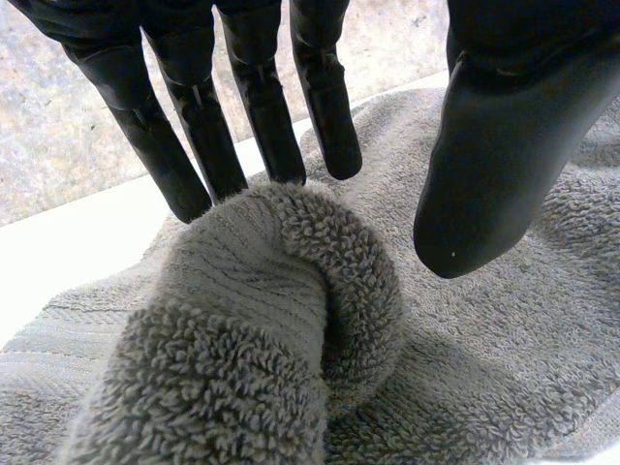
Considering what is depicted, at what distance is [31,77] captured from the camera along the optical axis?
1.831ft

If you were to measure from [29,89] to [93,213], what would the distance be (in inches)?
8.46

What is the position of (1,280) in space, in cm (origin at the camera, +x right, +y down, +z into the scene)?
(-34.8, 5.0, 42.4)

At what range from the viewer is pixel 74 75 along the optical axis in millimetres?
575

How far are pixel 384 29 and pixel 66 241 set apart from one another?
2.118 feet

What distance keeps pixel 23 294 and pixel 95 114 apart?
33.7 centimetres

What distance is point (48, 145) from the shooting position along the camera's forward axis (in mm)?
595

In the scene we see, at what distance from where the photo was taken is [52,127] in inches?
23.17

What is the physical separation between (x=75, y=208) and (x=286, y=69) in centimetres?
42.4

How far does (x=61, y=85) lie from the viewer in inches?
22.58

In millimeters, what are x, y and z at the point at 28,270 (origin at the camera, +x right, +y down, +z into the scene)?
(-323, 40, 431)

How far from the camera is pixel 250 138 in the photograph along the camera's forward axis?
0.70m

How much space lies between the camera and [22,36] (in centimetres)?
53.9

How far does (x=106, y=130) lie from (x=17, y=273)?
0.28 m

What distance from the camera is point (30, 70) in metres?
0.56

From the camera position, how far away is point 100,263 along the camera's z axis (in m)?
0.41

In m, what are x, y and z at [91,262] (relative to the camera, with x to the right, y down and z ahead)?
(-0.242, 0.029, 0.416)

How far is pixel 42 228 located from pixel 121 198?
116 mm
